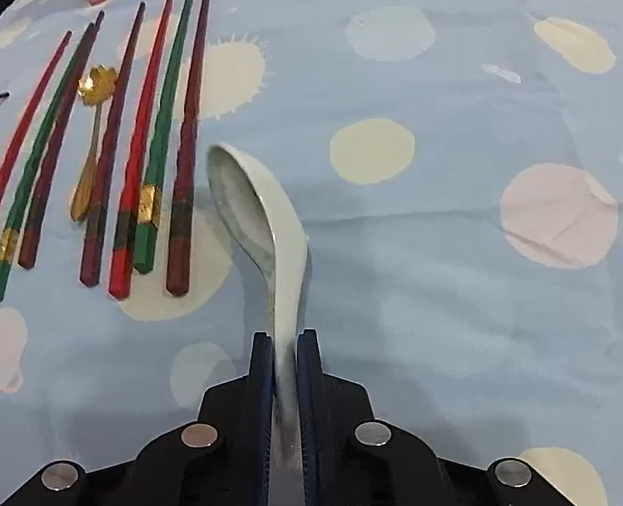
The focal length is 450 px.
Calculate the distance from point column 282, row 159 to point column 62, row 276. Measure in cm. Use a full sentence.
Answer: Taking depth into account, point column 282, row 159 and point column 62, row 276 are 11 cm apart.
please estimate depth for point column 280, row 110
Measure in cm. Use a full sentence.
Answer: The camera is separated from point column 280, row 110 by 20 cm.
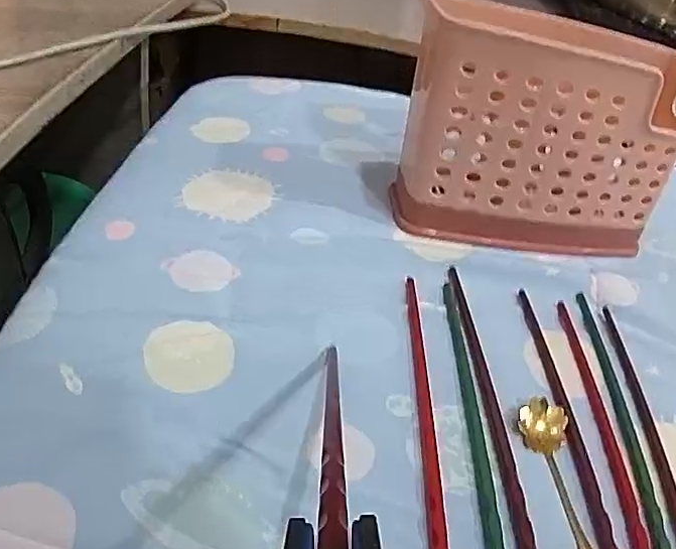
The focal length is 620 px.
Calculate the distance from point column 350, row 225 to point column 513, row 435. Measure in cm. Use a full sentence.
Answer: Taking depth into account, point column 350, row 225 and point column 513, row 435 are 18 cm apart.
please estimate depth for point column 525, row 133
Measure in cm. Use a full sentence.
Answer: The camera is separated from point column 525, row 133 by 36 cm.
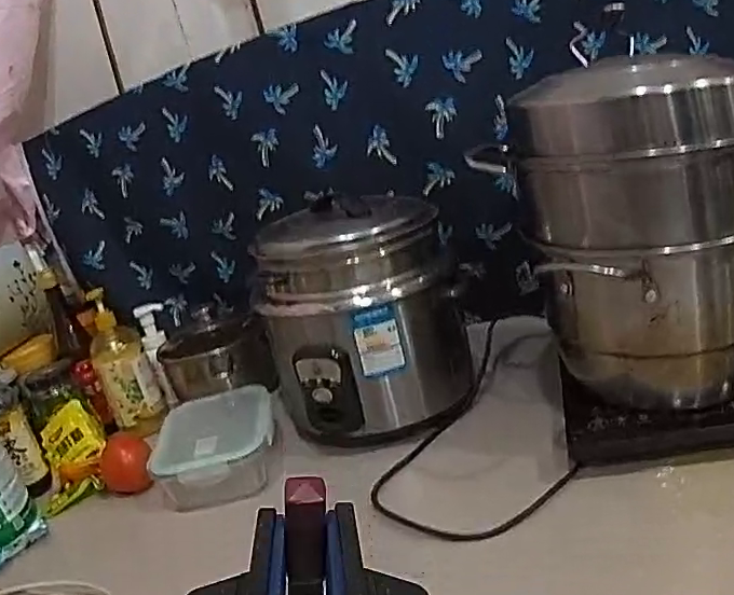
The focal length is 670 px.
Calculate the distance from point column 315, row 275 to point column 173, row 137. Measure in cm. Use a full sentence.
Answer: Taking depth into account, point column 315, row 275 and point column 173, row 137 are 45 cm apart.
please estimate depth for point column 163, row 454
Measure in cm. Use a full sentence.
Answer: The camera is separated from point column 163, row 454 by 76 cm.
